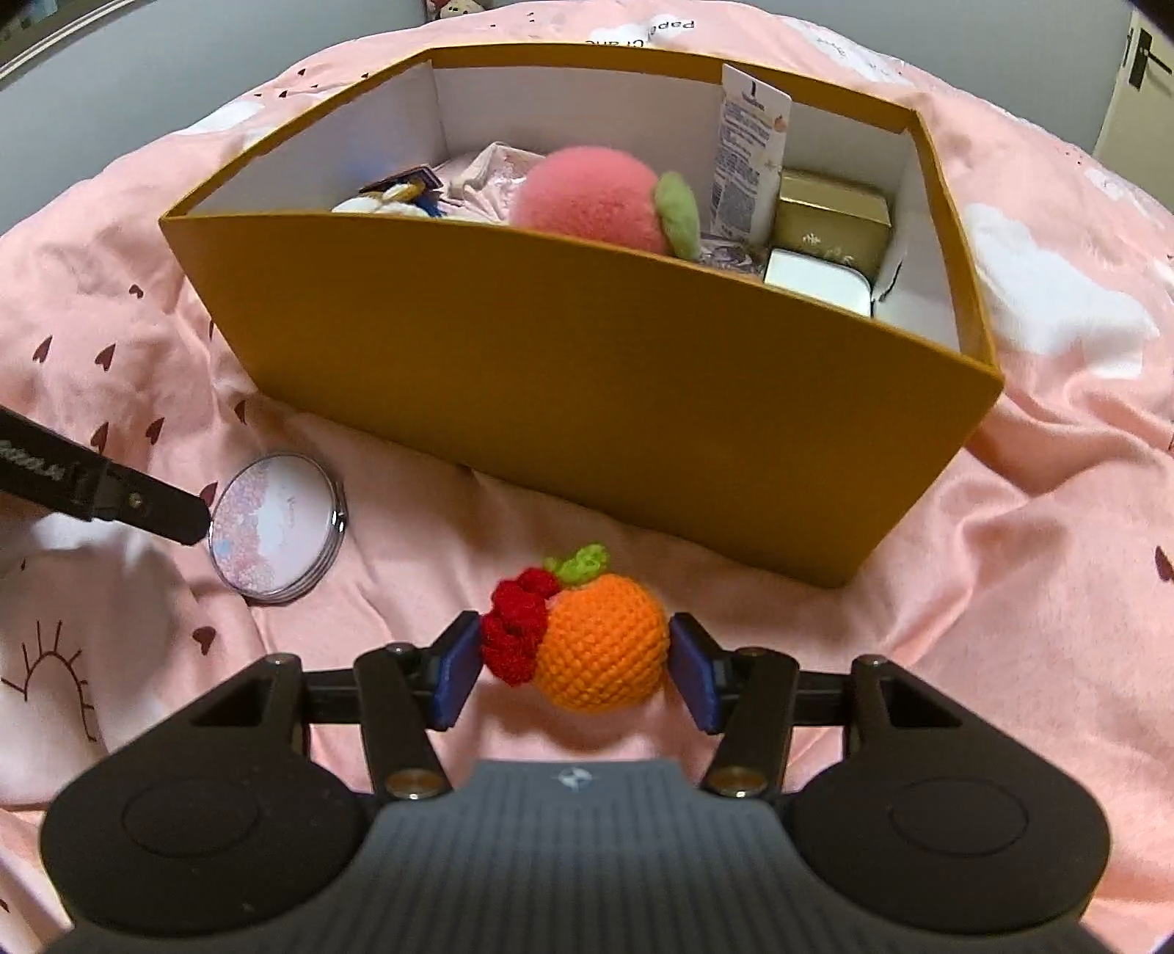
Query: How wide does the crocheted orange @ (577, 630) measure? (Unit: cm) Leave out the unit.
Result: 4.9
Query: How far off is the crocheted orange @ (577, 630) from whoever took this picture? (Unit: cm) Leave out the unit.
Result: 13.8
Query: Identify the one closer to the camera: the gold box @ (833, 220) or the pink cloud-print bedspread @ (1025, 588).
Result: pink cloud-print bedspread
